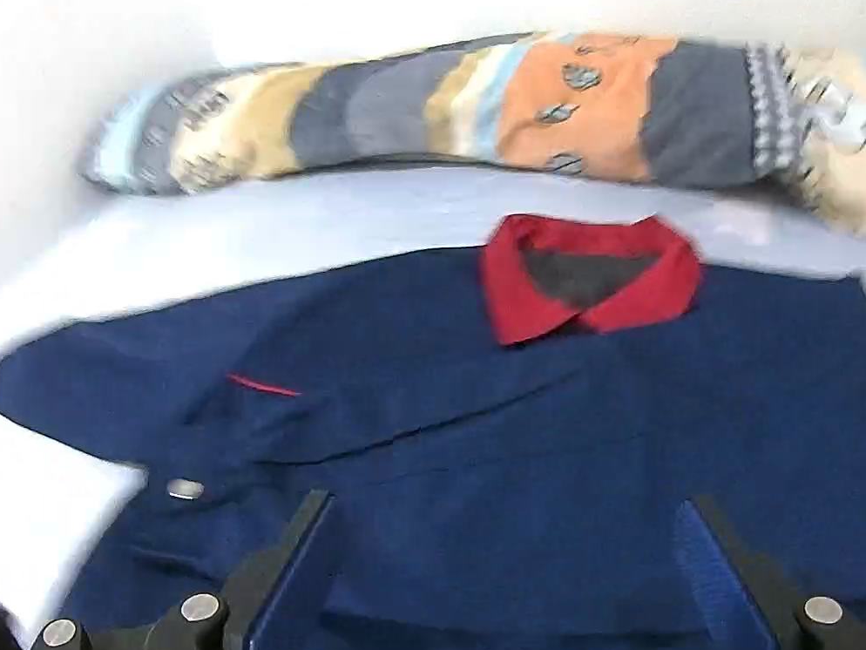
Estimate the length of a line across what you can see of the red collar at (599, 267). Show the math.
Physical span ≈ 17.2 cm
Opposite edges: (483, 284), (695, 254)
Span in the image = sqrt((695 - 483)^2 + (284 - 254)^2) = 214 px
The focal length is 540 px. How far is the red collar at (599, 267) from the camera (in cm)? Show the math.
Depth = focal length * physical span / span in the image = 540 * 17.2 / 214 = 43.4 cm
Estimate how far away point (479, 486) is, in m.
0.30
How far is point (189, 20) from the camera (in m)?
0.99
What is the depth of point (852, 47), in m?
0.78
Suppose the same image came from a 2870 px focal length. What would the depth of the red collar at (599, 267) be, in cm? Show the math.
Depth = focal length * physical span / span in the image = 2870 * 17.2 / 214 = 230.7 cm
